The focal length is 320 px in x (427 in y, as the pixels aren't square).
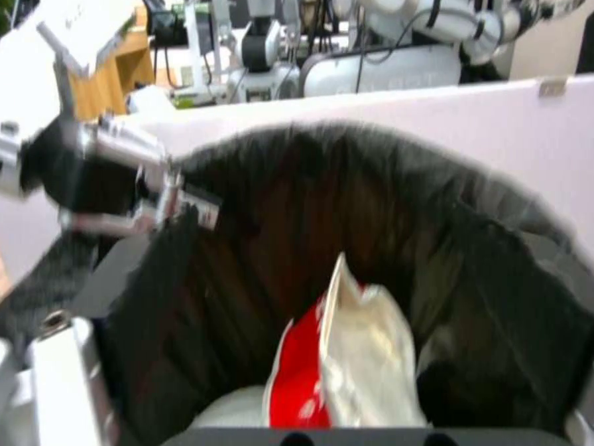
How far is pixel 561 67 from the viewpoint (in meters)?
1.412

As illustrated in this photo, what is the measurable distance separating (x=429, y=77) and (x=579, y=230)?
1.733 ft

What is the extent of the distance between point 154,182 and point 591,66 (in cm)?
163.7

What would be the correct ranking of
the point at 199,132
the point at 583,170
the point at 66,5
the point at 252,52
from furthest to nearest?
the point at 252,52 > the point at 583,170 > the point at 199,132 > the point at 66,5

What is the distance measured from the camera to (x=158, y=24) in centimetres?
250.1

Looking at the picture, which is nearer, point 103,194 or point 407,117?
point 103,194

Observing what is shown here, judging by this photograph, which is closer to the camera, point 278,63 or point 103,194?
point 103,194

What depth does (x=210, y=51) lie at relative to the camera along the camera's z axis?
7.837ft

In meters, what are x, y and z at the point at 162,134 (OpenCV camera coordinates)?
(-0.191, -0.095, 0.460)

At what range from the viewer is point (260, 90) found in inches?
77.45

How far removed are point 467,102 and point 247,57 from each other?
5.495ft

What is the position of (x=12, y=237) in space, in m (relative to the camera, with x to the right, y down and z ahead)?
(-0.419, 0.016, 0.480)

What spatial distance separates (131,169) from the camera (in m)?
0.176

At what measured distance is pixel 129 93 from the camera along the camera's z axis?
73.72 inches

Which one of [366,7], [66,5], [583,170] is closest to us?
[66,5]

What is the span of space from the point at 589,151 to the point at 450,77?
1.623 feet

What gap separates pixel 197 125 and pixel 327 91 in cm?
59.5

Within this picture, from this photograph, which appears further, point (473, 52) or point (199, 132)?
point (473, 52)

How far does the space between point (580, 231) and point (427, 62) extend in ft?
1.782

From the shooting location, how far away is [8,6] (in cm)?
244.1

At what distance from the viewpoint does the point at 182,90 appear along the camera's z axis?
2452 millimetres

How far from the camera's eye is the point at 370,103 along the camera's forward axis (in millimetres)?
489

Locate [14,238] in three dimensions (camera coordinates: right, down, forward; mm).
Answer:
(-417, 17, 481)
